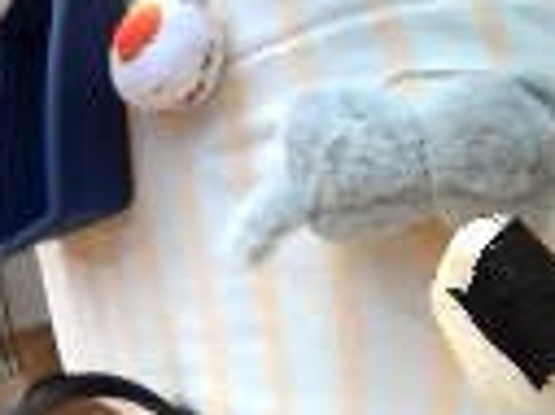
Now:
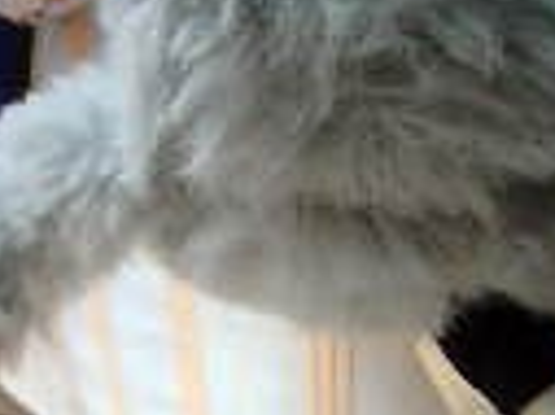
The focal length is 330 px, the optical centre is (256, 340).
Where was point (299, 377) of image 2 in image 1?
[331, 286]
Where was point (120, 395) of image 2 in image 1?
[215, 339]
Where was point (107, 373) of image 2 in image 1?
[205, 327]
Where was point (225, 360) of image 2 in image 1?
[291, 289]
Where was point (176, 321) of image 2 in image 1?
[261, 275]
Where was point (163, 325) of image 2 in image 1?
[252, 280]
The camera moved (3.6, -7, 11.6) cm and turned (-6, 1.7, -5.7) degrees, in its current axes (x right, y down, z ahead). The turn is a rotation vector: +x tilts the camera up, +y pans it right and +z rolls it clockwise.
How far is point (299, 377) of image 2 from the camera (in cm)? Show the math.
Same point in image 1: (331, 286)
Lens distortion: small
With the camera's turn undone = (331, 286) rotated by (6, -1.7, 5.7) degrees = (329, 258)
Parallax in y = 258 − 377 = -119 px
Pixels from centre = 258 − 340 = -82 px
Depth = (focal length × move down − pixels from centre × move ahead) ÷ parallax = (330 × (-7) − (-82) × 11.6) ÷ (-119) = (-2310 − (-951.2)) ÷ (-119) = -1358.8 ÷ (-119) = 11.4 cm
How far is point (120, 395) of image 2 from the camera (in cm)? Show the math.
Same point in image 1: (215, 339)
Lens distortion: too large to triangulate
Depth by eye ≈ 18.8 cm
